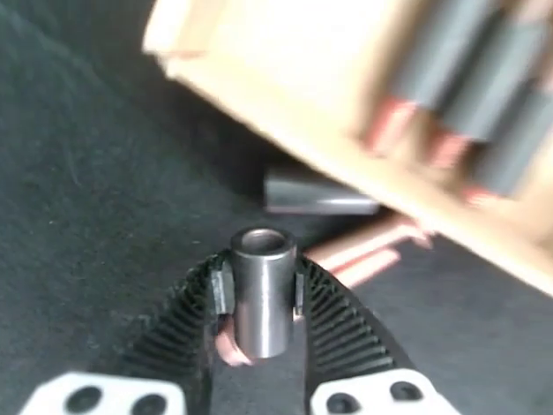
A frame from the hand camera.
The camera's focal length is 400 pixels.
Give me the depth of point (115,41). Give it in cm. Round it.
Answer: Depth: 13cm.
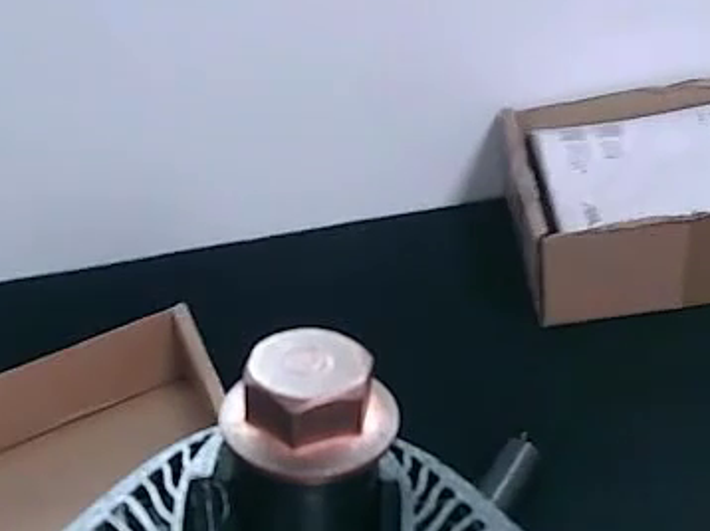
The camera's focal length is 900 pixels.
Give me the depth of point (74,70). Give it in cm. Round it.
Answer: Depth: 44cm.
